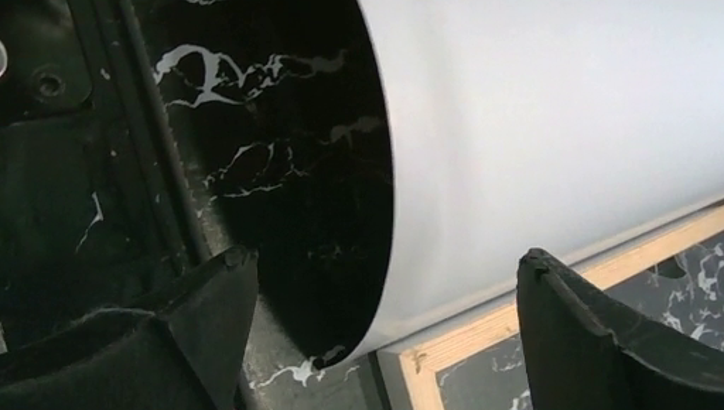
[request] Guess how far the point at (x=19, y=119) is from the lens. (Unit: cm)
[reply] 23.1 cm
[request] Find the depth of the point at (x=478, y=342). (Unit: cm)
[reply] 29.1 cm
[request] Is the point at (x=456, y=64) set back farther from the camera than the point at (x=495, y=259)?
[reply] Nope
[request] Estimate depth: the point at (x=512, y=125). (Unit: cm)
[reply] 21.3 cm
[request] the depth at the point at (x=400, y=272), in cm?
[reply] 21.2 cm
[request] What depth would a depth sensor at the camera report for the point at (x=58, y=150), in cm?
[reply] 23.7 cm
